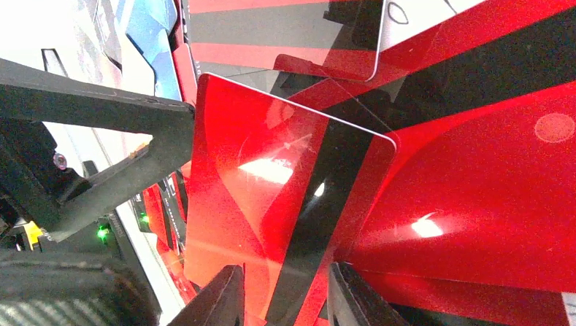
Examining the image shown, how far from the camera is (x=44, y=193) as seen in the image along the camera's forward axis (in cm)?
10.2

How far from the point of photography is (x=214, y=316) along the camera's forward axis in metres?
0.063

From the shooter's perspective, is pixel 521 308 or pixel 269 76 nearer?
pixel 521 308

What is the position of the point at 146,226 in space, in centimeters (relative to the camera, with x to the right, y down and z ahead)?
(-11.7, 5.2, 25.5)

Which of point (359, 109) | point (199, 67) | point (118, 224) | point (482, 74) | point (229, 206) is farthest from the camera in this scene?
point (118, 224)

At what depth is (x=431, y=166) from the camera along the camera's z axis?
69 millimetres

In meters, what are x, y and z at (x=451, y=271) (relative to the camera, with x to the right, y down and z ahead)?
(0.037, 0.025, 0.071)

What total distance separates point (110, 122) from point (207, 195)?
36 mm

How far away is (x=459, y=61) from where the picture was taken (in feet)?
0.202

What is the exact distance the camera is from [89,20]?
24.7 centimetres

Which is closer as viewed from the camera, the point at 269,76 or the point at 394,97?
the point at 394,97

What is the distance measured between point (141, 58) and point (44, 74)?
0.092 m

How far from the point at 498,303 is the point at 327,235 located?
43mm

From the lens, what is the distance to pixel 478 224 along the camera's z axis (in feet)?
0.212

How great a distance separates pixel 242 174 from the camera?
0.095 metres

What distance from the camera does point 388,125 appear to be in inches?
2.95

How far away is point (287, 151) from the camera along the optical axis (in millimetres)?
87

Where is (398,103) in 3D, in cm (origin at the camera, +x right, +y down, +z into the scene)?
(2.5, -1.4, 7.2)

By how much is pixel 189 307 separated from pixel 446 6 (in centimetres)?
8.0

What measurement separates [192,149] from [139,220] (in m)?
0.205

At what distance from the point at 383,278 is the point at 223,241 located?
0.054m

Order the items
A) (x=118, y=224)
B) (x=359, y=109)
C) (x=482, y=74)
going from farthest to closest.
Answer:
(x=118, y=224) > (x=359, y=109) > (x=482, y=74)

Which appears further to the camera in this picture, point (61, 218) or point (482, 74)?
point (61, 218)
